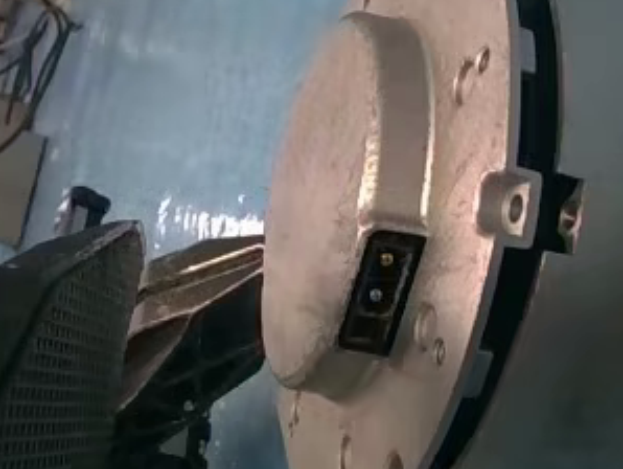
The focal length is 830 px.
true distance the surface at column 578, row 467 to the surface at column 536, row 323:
20 millimetres
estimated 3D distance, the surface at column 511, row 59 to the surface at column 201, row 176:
250 millimetres
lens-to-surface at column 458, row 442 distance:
93 millimetres
